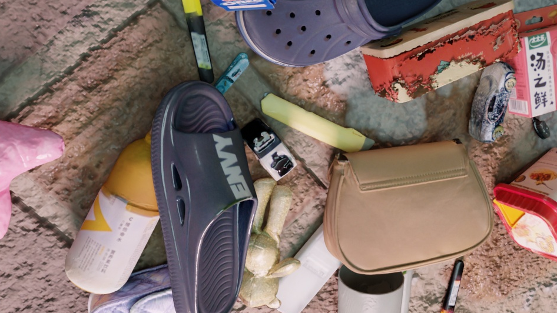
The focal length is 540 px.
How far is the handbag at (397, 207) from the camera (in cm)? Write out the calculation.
Opposite edges: (324, 208), (492, 207)
Physical span parallel to the image plane ≈ 20.5 cm
Apparent span = √((492 - 324)² + (208 - 207)²) = 168 px
Depth = focal length × physical span / apparent span = 540 × 20.5 / 168 = 65.9 cm
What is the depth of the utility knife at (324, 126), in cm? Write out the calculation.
Opposite edges: (260, 102), (369, 148)
Physical span parallel to the image plane ≈ 14.0 cm
Apparent span = √((369 - 260)² + (148 - 102)²) = 118 px
Depth = focal length × physical span / apparent span = 540 × 14.0 / 118 = 64.1 cm
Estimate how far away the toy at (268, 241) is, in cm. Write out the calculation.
Opposite edges: (273, 180), (256, 307)
Physical span parallel to the image plane ≈ 15.2 cm
Apparent span = √((273 - 256)² + (307 - 180)²) = 128 px
Depth = focal length × physical span / apparent span = 540 × 15.2 / 128 = 64.1 cm
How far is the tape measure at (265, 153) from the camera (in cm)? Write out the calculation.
Opposite edges: (247, 123), (288, 173)
Physical span parallel to the image plane ≈ 7.2 cm
Apparent span = √((288 - 247)² + (173 - 123)²) = 65 px
Depth = focal length × physical span / apparent span = 540 × 7.2 / 65 = 59.8 cm
